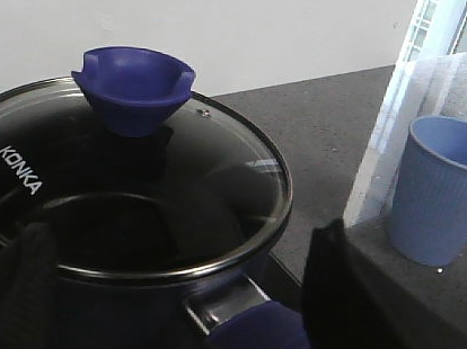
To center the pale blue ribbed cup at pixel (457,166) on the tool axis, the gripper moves 21cm right and 12cm down.
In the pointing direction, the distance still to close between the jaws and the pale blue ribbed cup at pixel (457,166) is 28cm.
